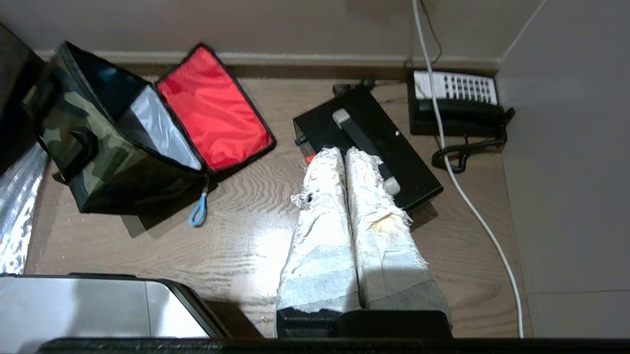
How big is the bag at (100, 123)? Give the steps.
True span ~ 33.9 cm
Endpoints: (54, 56), (157, 206)
Span in pixels = sqrt((157 - 54)**2 + (206 - 56)**2) = 182 px
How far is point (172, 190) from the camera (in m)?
0.64
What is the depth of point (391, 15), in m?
0.64
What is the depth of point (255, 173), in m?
0.74
